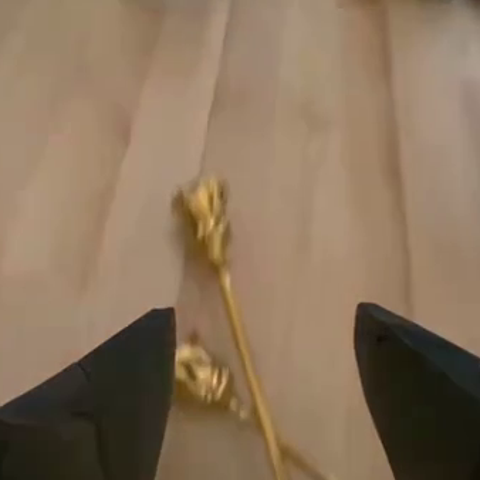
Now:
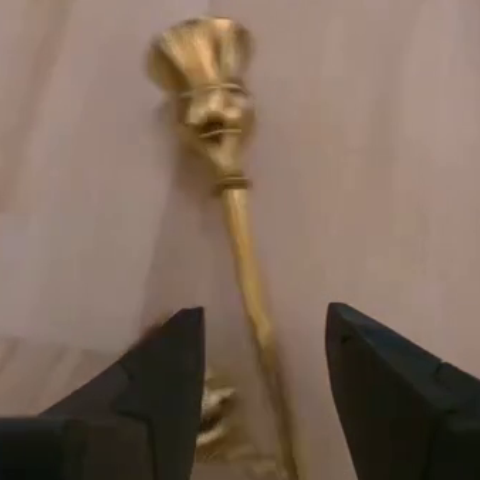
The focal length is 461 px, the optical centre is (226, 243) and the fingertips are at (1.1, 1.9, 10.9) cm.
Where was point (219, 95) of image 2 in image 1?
[213, 222]
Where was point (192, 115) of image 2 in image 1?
[200, 232]
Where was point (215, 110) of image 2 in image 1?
[211, 229]
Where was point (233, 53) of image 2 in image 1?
[219, 200]
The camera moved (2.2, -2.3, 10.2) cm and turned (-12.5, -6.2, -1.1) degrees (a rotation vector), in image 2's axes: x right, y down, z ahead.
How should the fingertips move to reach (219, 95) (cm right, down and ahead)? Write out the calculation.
In image 1: (213, 222)
Lens distortion: small
With the camera's turn undone = (213, 222) rotated by (12.5, 6.2, 1.1) degrees = (265, 118)
Parallax in x = 265 - 219 = 46 px
Pixels from centre = 265 - 226 = 39 px
Depth = (focal length · move right - pixels from centre · move ahead) / parallax = (461 · 2.2 - 39 · 10.2) / 46 = (1014.2 - 397.8) / 46 = 616.4 / 46 = 13.4 cm
Right of the camera = (x - centre x) · depth / focal length = (219 - 226) · 13.4 / 461 = -0.2 cm
Down from the camera = (y - centre y) · depth / focal length = (95 - 243) · 13.4 / 461 = -4.3 cm
Offset = (right, down, depth) - fingertips = (-0.2, -4.3, 13.4) - (1.1, 1.9, 10.9) = (-1.3, -6.2, 2.5) cm
Between the fingers? no
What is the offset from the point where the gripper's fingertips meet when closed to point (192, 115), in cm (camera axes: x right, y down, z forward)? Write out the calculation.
In image 1: (200, 232)
Lens distortion: small
With the camera's turn undone = (200, 232) rotated by (12.5, 6.2, 1.1) degrees = (251, 129)
Parallax in x = 251 - 192 = 59 px
Pixels from centre = 251 - 226 = 25 px
Depth = (focal length · move right - pixels from centre · move ahead) / parallax = (461 · 2.2 - 25 · 10.2) / 59 = (1014.2 - 255) / 59 = 759.2 / 59 = 12.9 cm
Right of the camera = (x - centre x) · depth / focal length = (192 - 226) · 12.9 / 461 = -1.0 cm
Down from the camera = (y - centre y) · depth / focal length = (115 - 243) · 12.9 / 461 = -3.6 cm
Offset = (right, down, depth) - fingertips = (-1.0, -3.6, 12.9) - (1.1, 1.9, 10.9) = (-2.1, -5.5, 2.0) cm
Between the fingers? no
